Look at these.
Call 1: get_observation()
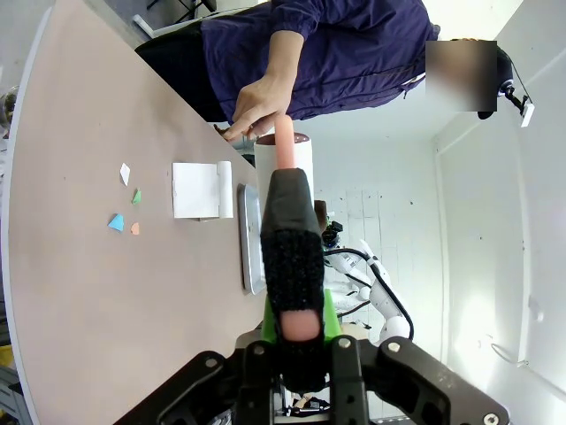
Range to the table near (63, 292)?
0.27 metres
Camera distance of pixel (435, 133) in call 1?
3.87 metres
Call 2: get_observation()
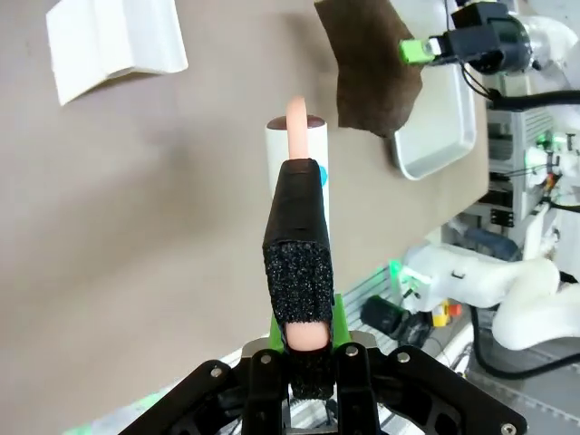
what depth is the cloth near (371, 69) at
0.31 metres
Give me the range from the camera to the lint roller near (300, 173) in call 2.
0.14 metres
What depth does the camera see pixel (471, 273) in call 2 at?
0.71 metres
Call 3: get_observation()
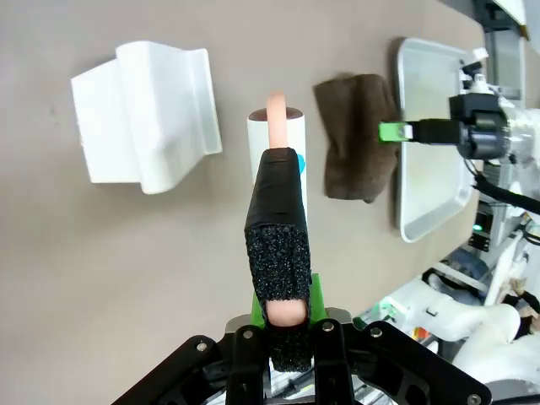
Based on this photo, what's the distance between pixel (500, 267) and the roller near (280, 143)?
2.13 metres
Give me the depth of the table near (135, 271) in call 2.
0.32 metres
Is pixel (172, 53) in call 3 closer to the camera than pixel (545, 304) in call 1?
yep
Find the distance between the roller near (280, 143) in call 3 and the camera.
0.15 metres
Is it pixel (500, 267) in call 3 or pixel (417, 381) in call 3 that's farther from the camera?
pixel (500, 267) in call 3
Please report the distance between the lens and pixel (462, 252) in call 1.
3.41 metres
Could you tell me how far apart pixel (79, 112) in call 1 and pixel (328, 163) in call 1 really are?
4.13 metres
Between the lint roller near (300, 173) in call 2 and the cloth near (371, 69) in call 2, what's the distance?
0.24 metres
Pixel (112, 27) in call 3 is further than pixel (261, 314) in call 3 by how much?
0.10 metres
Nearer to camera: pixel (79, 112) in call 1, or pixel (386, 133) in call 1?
pixel (79, 112) in call 1
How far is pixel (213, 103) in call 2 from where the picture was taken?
0.33 metres
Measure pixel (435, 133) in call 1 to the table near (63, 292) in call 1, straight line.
4.43 metres
